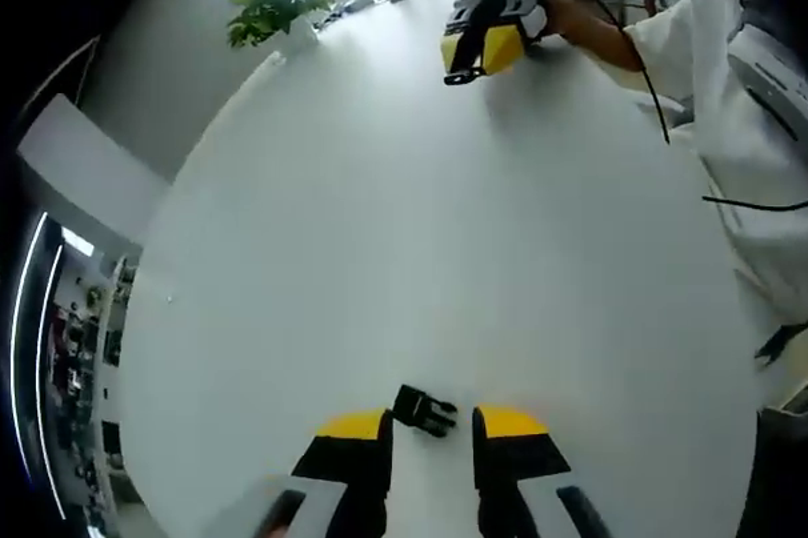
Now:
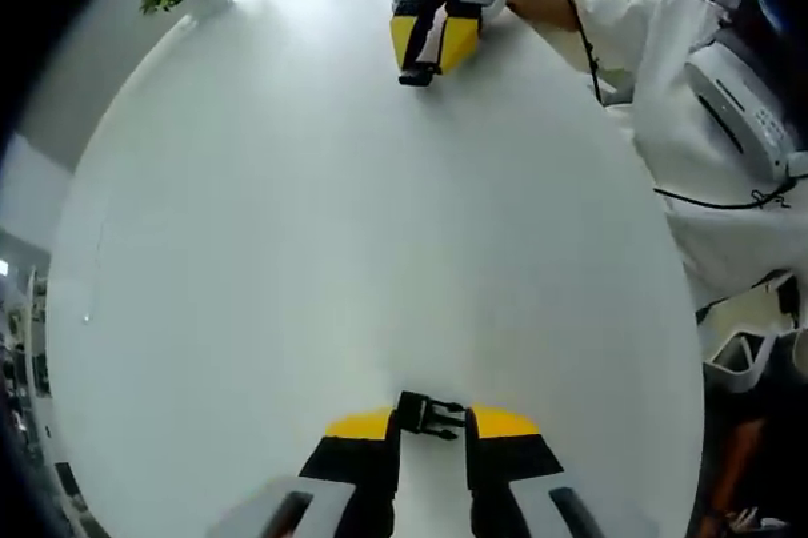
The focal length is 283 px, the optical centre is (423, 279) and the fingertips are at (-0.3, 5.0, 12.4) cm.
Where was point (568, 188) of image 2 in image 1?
[611, 195]
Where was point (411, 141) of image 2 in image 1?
[466, 155]
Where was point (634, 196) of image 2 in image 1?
[682, 203]
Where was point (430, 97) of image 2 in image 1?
[486, 116]
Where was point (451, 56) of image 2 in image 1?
[492, 58]
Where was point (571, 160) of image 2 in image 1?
[617, 169]
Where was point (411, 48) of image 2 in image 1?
[457, 58]
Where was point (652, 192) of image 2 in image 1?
[704, 199]
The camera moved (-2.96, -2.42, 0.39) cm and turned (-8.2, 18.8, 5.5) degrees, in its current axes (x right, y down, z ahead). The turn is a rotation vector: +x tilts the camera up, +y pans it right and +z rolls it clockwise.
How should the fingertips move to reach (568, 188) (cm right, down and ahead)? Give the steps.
Same point in image 1: (611, 195)
Lens distortion: too large to triangulate
Depth: about 15.3 cm
Right of the camera: about 9.0 cm
Down from the camera: about -5.7 cm
Offset = (right, down, depth) - fingertips = (9.0, -5.7, 15.3) - (-0.3, 5.0, 12.4) = (9.3, -10.7, 2.9) cm
If I closed now, would that point be between the fingertips? no
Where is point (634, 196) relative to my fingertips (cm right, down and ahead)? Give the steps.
Same point in image 1: (682, 203)
Lens distortion: too large to triangulate
Depth: about 15.1 cm
Right of the camera: about 14.7 cm
Down from the camera: about -5.8 cm
Offset = (right, down, depth) - fingertips = (14.7, -5.8, 15.1) - (-0.3, 5.0, 12.4) = (15.0, -10.8, 2.7) cm
If I closed now, would that point be between the fingertips? no
